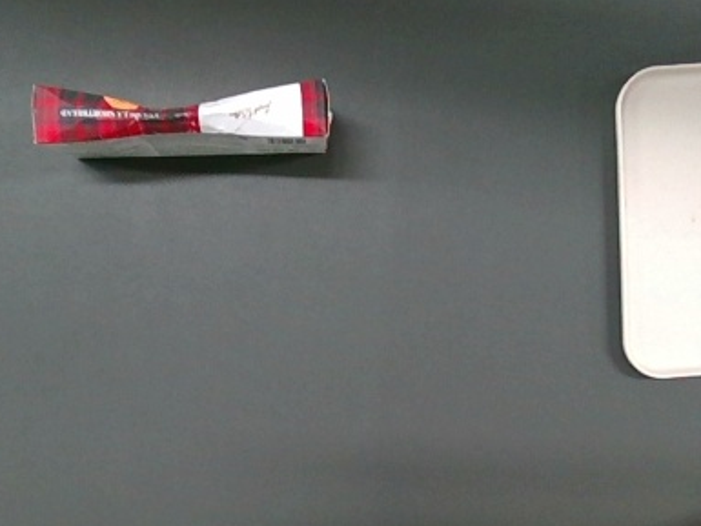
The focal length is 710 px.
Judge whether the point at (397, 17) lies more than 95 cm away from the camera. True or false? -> False.
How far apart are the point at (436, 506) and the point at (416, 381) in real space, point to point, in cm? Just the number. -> 11.6
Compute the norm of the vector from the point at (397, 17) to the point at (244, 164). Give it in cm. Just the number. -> 17.8
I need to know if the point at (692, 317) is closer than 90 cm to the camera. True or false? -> True.
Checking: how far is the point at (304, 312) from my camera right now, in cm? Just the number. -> 61.5
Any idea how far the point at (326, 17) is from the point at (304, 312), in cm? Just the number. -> 25.0
